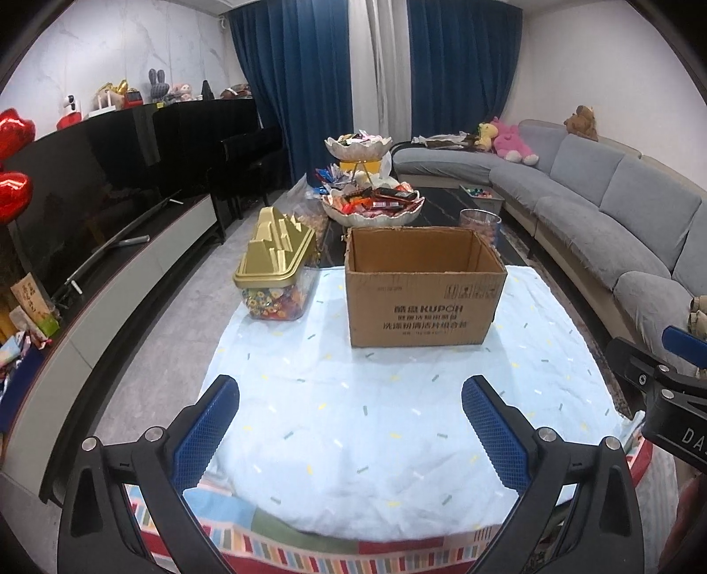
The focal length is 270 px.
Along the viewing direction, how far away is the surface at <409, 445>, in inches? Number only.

12.3

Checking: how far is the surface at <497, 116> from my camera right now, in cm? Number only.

206.1

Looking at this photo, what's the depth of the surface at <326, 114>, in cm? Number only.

220.5

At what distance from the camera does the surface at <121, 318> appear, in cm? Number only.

89.1

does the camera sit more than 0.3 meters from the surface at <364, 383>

yep

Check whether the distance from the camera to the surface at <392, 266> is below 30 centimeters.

nope

